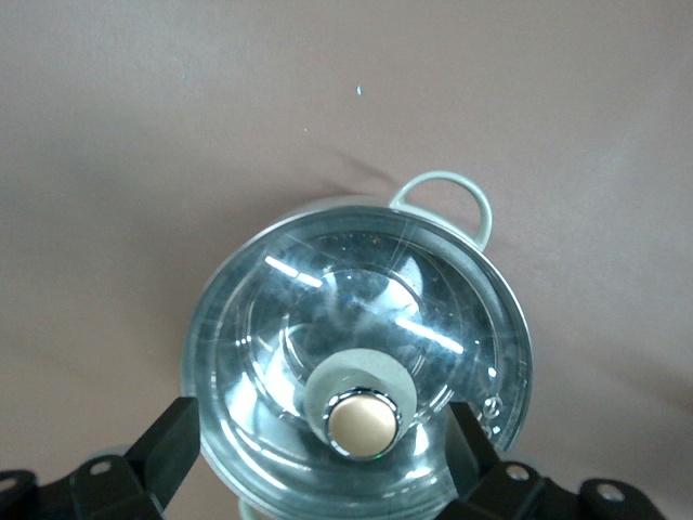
The approach depth from the fingertips to the lid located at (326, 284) is about 169mm.
The vertical component of the lid's offset from the gripper axis, in the wrist image, is 32mm up.
